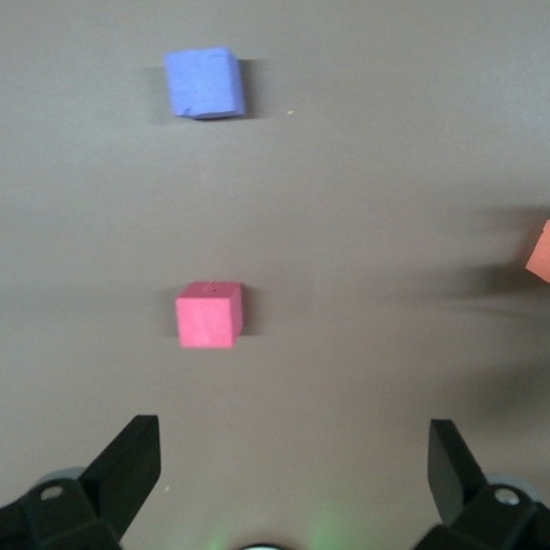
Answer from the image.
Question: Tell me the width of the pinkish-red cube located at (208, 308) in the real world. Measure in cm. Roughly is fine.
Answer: 7 centimeters or so.

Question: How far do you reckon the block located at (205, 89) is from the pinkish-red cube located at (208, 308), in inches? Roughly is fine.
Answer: Around 9 inches, point to point.

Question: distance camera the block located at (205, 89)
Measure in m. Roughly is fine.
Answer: Roughly 0.45 meters from the viewpoint.

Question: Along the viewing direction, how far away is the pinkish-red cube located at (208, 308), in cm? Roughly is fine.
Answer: About 50 centimeters from the camera.

